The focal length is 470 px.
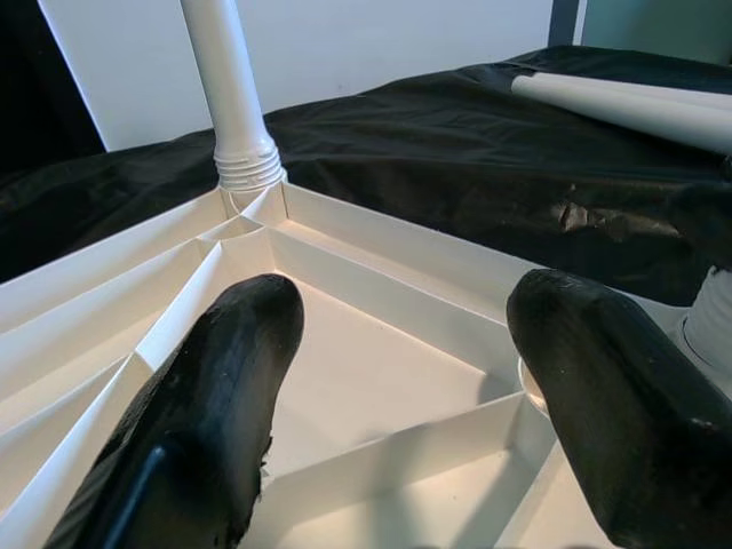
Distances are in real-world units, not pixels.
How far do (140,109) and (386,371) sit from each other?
502 mm

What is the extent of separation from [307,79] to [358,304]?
0.49m

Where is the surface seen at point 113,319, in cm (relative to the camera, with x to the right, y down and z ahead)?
(-13.9, 2.5, 25.2)

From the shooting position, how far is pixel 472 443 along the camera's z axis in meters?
0.17

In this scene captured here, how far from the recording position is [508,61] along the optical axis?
772 millimetres

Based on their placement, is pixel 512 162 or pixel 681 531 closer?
pixel 681 531

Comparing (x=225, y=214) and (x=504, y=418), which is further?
(x=225, y=214)

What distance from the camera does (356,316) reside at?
245 millimetres

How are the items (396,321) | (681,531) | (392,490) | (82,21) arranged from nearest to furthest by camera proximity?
(681,531), (392,490), (396,321), (82,21)

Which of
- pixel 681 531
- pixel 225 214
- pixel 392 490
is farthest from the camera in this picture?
pixel 225 214

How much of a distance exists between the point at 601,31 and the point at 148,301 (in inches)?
36.31

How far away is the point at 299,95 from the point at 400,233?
45.0 centimetres

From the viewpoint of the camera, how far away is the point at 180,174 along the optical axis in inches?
16.50

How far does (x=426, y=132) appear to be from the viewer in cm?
47.3

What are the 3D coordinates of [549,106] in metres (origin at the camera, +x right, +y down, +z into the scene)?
(0.209, -0.194, 0.539)

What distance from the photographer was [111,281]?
0.835 ft

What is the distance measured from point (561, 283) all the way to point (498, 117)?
0.47 metres

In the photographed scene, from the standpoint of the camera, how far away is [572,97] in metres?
0.51

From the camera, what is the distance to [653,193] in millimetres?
335

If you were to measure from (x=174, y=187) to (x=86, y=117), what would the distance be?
22.8 cm

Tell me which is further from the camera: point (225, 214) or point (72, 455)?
point (225, 214)

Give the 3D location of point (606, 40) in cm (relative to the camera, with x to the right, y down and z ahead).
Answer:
(43.8, -43.1, 85.6)

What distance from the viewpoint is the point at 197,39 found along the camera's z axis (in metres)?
0.28
